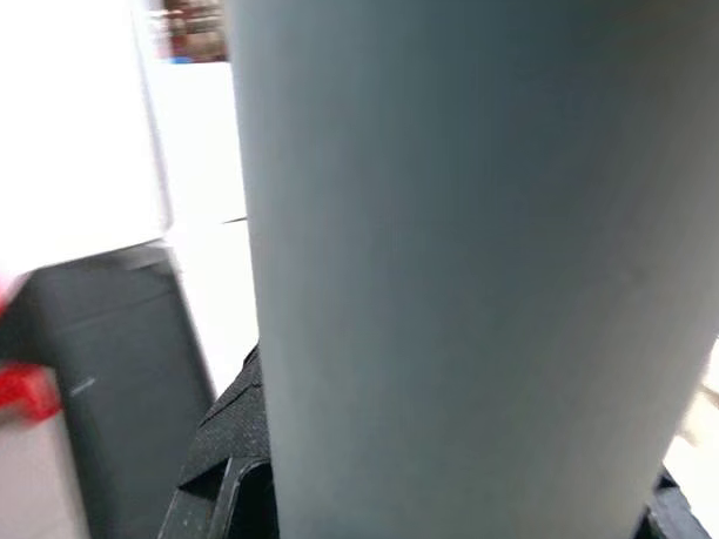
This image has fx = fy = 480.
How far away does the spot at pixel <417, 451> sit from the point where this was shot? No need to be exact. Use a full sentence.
The distance from the camera to the spot at pixel <417, 451> comes out to 6 cm.
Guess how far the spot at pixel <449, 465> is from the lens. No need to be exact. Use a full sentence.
In camera coordinates, the spot at pixel <449, 465> has a depth of 6 cm.
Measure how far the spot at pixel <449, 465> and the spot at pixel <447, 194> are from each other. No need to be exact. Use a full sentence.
The straight-line distance between the spot at pixel <449, 465> and the spot at pixel <447, 194> is 3 cm.
